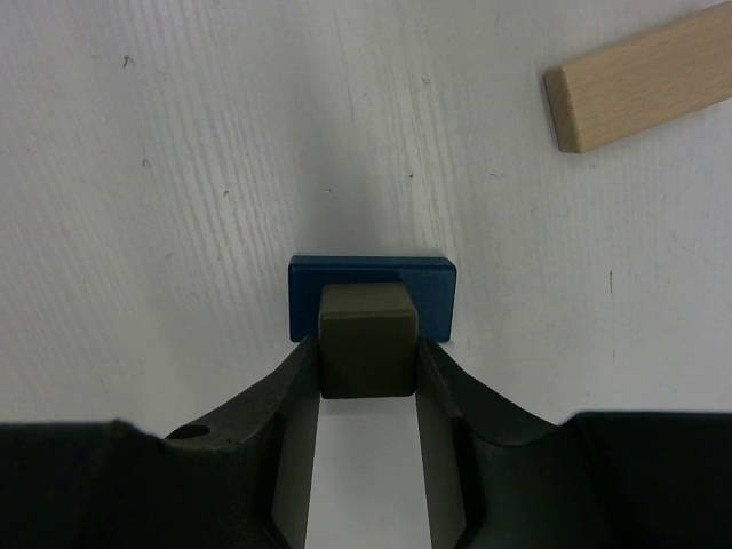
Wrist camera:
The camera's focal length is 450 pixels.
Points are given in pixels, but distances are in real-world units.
What distance is there between point (429,195) and point (158,224)?
About 9.5 cm
I'd like the distance from the camera to point (158,224).
About 15.5 cm
what depth is point (430,398) at
About 10.2 cm
the depth at point (669,178)?
About 16.6 cm
How far does the camera sit from point (569,220)?
About 16.8 cm
At what distance from the camera does point (429,195) appear?
About 16.1 cm
